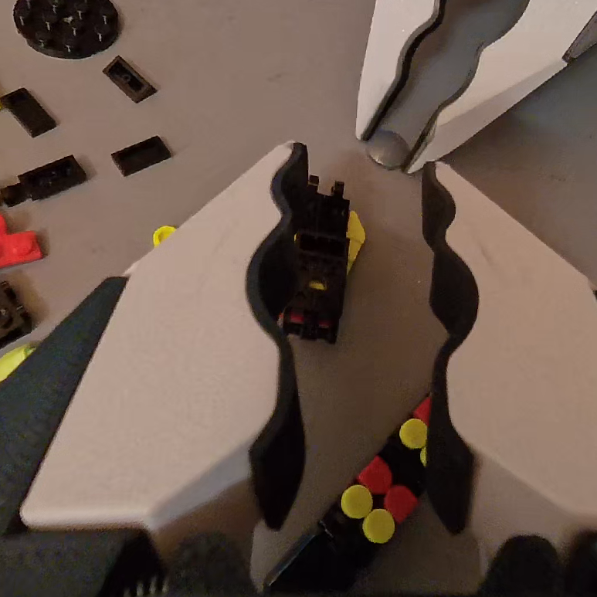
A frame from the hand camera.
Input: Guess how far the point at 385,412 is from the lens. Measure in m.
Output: 0.186 m.
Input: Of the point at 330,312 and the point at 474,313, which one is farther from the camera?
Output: The point at 330,312.
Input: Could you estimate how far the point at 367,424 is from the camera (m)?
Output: 0.184 m.
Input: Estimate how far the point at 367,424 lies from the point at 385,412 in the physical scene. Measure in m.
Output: 0.007 m.
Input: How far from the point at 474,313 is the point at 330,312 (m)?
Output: 0.087 m.
